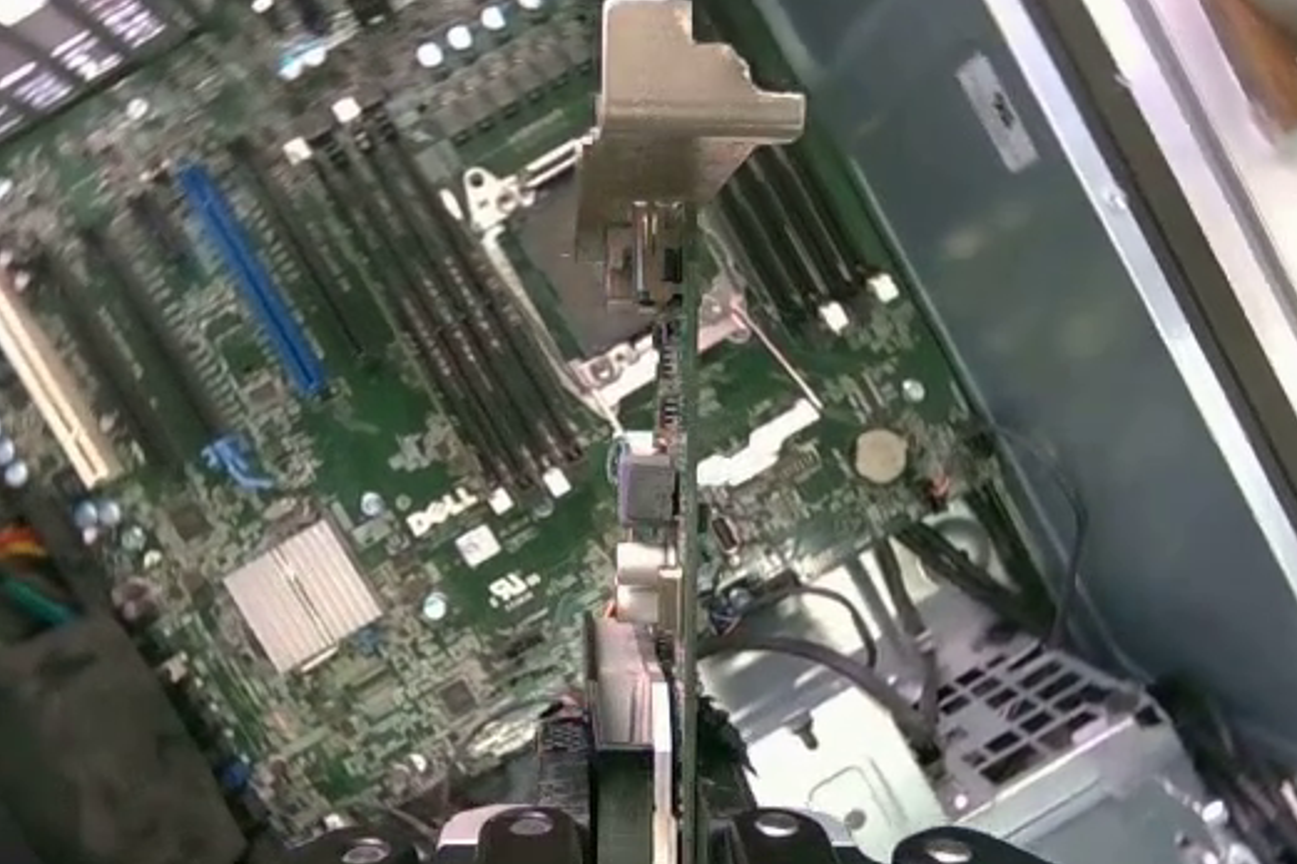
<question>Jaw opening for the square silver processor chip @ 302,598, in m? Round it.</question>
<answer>Close to 0.04 m.</answer>
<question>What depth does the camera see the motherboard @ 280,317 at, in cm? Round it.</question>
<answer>Approximately 35 cm.</answer>
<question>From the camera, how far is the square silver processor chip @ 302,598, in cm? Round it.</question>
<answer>The depth is 35 cm.</answer>
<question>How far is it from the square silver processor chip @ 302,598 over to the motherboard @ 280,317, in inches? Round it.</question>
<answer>The distance is about 4 in.</answer>
